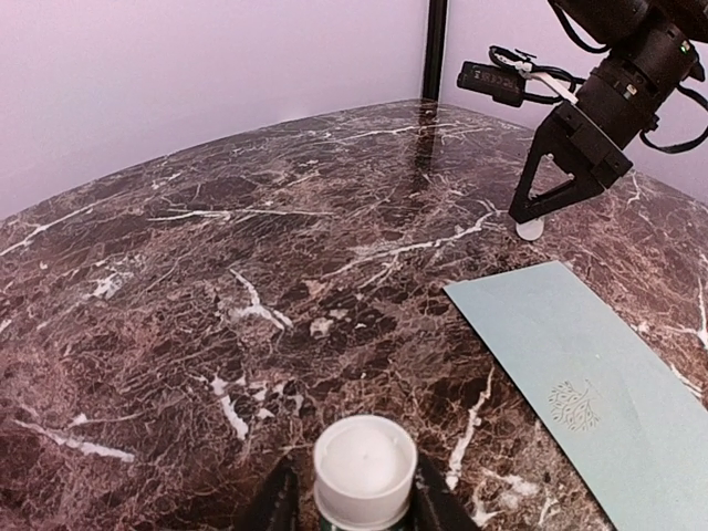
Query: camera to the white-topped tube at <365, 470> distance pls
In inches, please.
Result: 2.7 in
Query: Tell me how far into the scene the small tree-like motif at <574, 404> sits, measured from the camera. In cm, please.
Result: 16.4 cm
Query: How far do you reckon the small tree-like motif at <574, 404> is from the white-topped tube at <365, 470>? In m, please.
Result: 0.153 m
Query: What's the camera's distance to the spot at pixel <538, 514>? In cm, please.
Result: 12.2 cm
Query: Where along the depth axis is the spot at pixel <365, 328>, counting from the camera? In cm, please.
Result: 21.4 cm
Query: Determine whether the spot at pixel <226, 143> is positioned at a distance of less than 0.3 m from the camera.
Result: no
